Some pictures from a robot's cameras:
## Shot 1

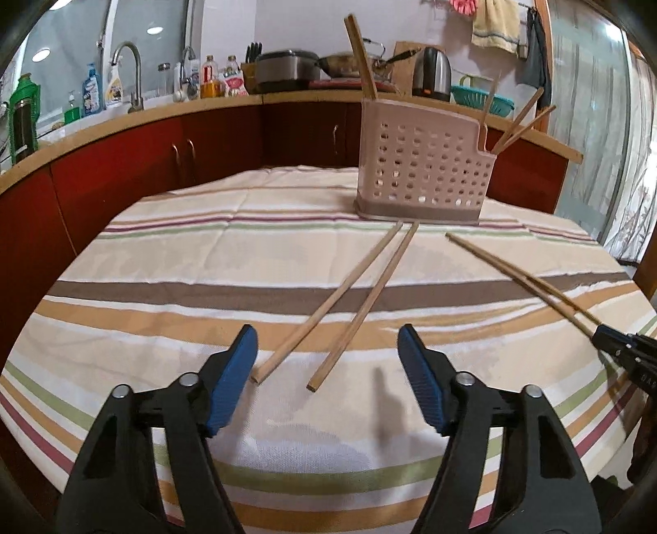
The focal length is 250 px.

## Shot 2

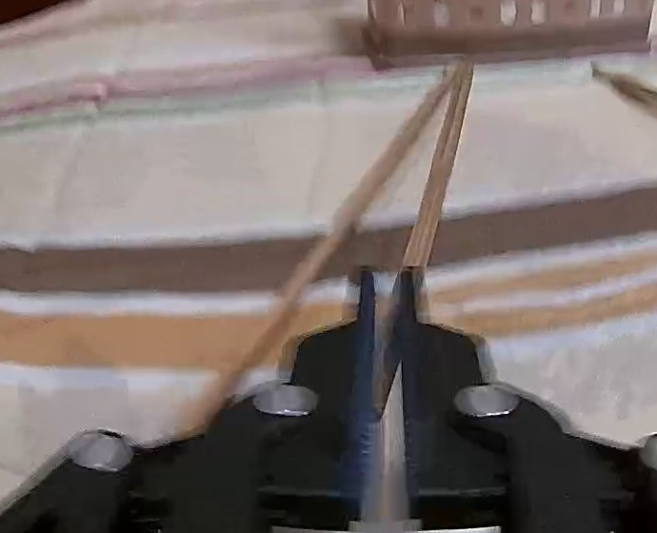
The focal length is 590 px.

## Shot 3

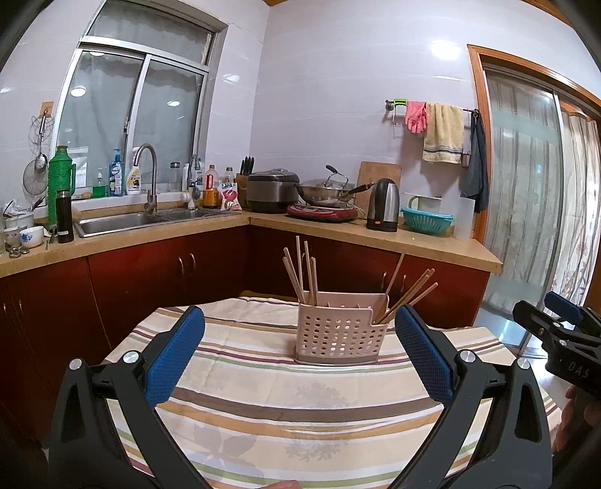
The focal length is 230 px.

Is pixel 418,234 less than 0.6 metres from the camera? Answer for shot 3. Nope
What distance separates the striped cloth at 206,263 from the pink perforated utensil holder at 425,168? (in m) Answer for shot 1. Around 0.261 metres.
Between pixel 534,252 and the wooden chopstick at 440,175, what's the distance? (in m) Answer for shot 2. It's about 0.056 metres.
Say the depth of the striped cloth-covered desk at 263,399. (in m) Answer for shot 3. Maybe 0.332 metres.
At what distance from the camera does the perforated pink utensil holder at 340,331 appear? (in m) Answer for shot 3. The perforated pink utensil holder at 340,331 sits about 0.410 metres away.
